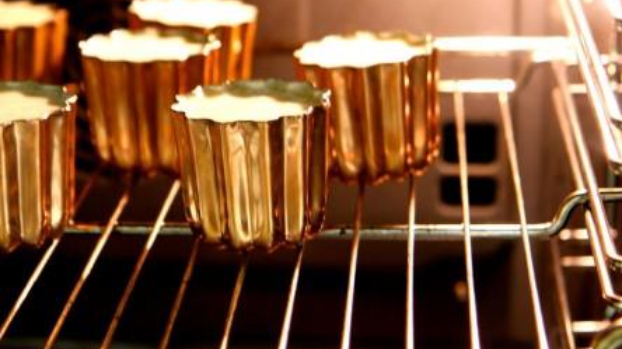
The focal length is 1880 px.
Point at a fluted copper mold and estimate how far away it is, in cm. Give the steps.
Location: (255, 167)
Endpoints: (229, 245), (285, 81)
Size in the image = √((285 − 229)² + (245 − 81)²) = 173 px
Actual size ≈ 6.1 cm
Distance from the camera = focal length × actual size ÷ size in the image = 1880 × 6.1 ÷ 173 = 66.3 cm
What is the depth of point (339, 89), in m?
0.708
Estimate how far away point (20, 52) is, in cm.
75.7
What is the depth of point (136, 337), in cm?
88.8
